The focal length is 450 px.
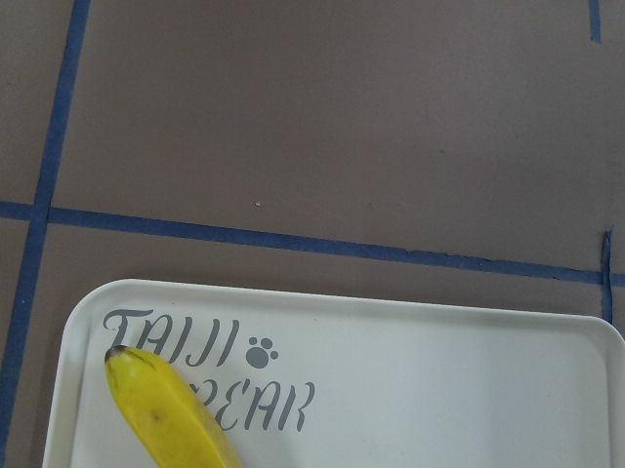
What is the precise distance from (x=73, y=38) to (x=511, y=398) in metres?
0.38

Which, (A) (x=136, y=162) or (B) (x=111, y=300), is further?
(A) (x=136, y=162)

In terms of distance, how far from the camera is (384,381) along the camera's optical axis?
297 mm

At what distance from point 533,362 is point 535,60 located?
9.43 inches

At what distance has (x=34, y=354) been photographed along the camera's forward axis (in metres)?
0.26

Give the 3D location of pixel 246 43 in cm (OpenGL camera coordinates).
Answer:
(-4.6, 13.5, -31.6)

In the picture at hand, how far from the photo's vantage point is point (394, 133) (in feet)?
1.08

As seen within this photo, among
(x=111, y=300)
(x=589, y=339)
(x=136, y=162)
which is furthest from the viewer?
(x=589, y=339)

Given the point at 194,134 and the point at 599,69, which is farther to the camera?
the point at 599,69

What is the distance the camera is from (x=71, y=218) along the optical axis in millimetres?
273

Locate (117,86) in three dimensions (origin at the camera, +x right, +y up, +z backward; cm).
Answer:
(-12.6, 9.7, -29.2)

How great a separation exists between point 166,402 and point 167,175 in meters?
0.14

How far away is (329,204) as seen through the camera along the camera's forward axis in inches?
12.22

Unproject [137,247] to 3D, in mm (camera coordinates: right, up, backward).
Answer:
(-108, -6, -278)

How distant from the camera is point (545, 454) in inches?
12.33

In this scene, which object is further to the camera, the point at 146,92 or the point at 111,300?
the point at 146,92

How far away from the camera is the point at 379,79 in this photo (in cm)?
33.5

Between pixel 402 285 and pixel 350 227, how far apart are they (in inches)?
2.12

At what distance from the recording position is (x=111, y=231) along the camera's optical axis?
0.28 m

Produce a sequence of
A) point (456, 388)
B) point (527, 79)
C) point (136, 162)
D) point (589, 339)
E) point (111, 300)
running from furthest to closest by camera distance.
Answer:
point (527, 79) > point (589, 339) > point (456, 388) > point (136, 162) > point (111, 300)

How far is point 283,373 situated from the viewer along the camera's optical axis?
0.928 feet

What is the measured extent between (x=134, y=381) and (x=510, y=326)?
24.9cm

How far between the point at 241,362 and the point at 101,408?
3.23 inches
